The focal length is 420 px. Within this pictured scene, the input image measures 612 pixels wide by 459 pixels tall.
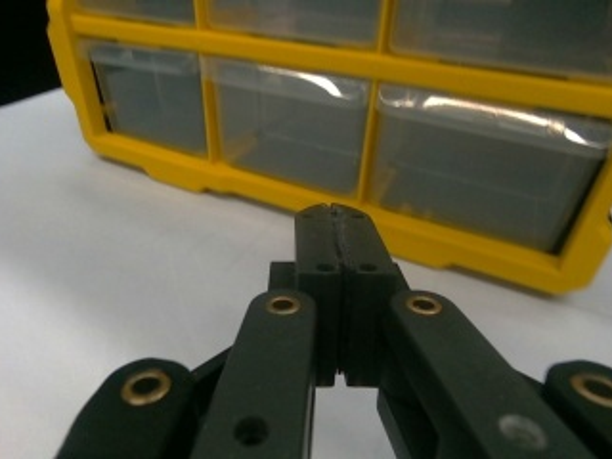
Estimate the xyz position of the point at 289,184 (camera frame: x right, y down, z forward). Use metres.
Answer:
(-0.012, -0.032, 0.292)

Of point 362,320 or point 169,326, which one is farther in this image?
point 169,326

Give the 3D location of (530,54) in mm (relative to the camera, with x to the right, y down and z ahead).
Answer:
(104, -81, 194)

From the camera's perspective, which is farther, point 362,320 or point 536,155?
point 536,155

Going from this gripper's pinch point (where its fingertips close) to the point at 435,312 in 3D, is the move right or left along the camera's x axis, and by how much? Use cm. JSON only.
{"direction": "right", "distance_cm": 1.7}

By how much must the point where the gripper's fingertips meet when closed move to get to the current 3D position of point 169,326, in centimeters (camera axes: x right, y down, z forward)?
(-7.9, 4.3, 10.6)

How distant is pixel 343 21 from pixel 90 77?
22.0 centimetres

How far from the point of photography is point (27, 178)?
0.337 m

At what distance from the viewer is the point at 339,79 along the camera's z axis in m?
0.237

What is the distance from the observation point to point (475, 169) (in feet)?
0.753

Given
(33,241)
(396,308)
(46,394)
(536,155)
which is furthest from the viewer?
(33,241)

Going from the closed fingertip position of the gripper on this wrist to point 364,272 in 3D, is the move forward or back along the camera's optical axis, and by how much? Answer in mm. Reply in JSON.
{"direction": "back", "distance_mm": 30}

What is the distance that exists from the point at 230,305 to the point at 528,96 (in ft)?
0.606

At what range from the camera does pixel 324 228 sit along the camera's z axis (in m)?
0.108

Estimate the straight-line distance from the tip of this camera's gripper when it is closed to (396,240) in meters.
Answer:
0.156

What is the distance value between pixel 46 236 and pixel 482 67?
28.6 centimetres

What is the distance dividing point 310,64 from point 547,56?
119 millimetres

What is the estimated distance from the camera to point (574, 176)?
8.19 inches

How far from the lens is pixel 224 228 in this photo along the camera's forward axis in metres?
0.290

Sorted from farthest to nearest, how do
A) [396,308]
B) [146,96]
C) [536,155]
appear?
1. [146,96]
2. [536,155]
3. [396,308]

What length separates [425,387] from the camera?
0.062m

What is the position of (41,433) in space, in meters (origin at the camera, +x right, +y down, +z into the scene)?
(-0.111, 0.085, 0.169)

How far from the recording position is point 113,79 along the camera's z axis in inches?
12.69

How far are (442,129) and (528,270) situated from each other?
91mm

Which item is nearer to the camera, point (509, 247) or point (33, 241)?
point (509, 247)

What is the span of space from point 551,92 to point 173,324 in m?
0.218

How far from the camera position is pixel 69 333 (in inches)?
8.32
